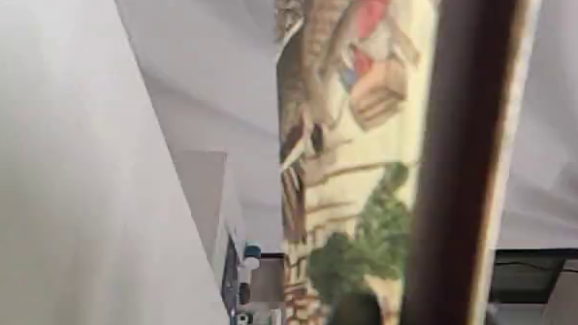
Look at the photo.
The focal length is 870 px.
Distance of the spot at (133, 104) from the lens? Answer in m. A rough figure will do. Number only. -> 0.51
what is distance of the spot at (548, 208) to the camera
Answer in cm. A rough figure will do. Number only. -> 235
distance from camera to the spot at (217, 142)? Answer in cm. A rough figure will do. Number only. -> 193
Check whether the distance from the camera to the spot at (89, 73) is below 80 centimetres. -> yes
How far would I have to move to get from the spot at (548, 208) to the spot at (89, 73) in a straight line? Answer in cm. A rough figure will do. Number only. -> 209
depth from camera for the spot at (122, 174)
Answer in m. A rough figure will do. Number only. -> 0.49
